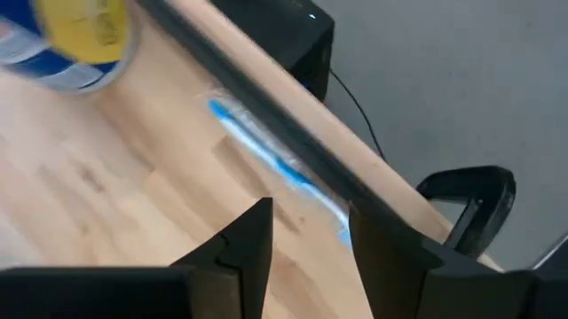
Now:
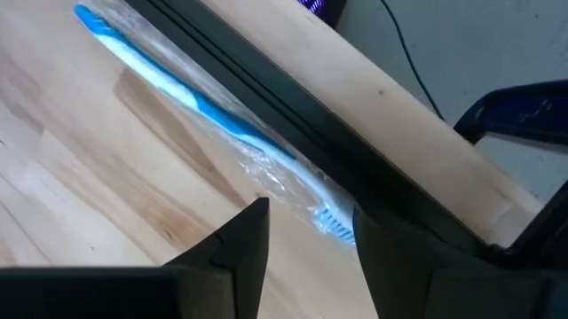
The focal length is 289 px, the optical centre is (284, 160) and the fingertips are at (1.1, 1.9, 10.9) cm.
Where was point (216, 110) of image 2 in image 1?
[286, 167]
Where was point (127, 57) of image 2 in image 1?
[235, 130]
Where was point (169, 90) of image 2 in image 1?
[257, 151]
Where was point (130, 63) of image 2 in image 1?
[236, 134]
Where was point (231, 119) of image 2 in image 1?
[292, 171]
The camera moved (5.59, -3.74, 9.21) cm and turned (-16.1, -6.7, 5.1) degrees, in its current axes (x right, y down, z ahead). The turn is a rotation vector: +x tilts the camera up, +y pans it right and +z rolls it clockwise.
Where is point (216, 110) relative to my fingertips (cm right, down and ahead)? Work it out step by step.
In image 1: (286, 167)
Lens distortion: small
With the camera's turn undone = (286, 167) rotated by (16.1, 6.7, -5.1) degrees = (318, 82)
Shift in x = 318 - 216 = 102 px
Pixels from centre = 318 - 284 = 34 px
Depth = (focal length * move right - pixels from centre * move ahead) / shift = (289 * 5.59 - 34 * 9.21) / 102 = (1615.51 - 313.14) / 102 = 1302.37 / 102 = 12.8 cm
Right of the camera = (x - centre x) * depth / focal length = (216 - 284) * 12.8 / 289 = -3.0 cm
Down from the camera = (y - centre y) * depth / focal length = (110 - 160) * 12.8 / 289 = -2.2 cm
From the fingertips = (right, down, depth) - fingertips = (-3.0, -2.2, 12.8) - (1.1, 1.9, 10.9) = (-4.1, -4.1, 1.9) cm
Between the fingers? no
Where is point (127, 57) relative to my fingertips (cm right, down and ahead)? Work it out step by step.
In image 1: (235, 130)
Lens distortion: small
With the camera's turn undone = (235, 130) rotated by (16.1, 6.7, -5.1) degrees = (261, 48)
Shift in x = 261 - 127 = 134 px
Pixels from centre = 261 - 284 = -23 px
Depth = (focal length * move right - pixels from centre * move ahead) / shift = (289 * 5.59 - (-23) * 9.21) / 134 = (1615.51 - (-211.83)) / 134 = 1827.34 / 134 = 13.6 cm
Right of the camera = (x - centre x) * depth / focal length = (127 - 284) * 13.6 / 289 = -7.4 cm
Down from the camera = (y - centre y) * depth / focal length = (57 - 160) * 13.6 / 289 = -4.8 cm
From the fingertips = (right, down, depth) - fingertips = (-7.4, -4.8, 13.6) - (1.1, 1.9, 10.9) = (-8.5, -6.7, 2.7) cm
Between the fingers? no
